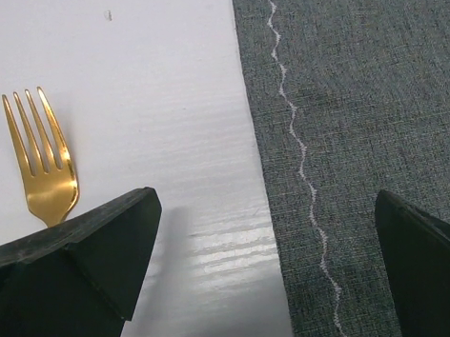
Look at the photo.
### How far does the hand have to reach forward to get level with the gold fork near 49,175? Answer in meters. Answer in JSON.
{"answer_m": 0.018}

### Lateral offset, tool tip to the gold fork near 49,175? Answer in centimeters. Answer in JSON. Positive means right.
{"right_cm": -10.1}

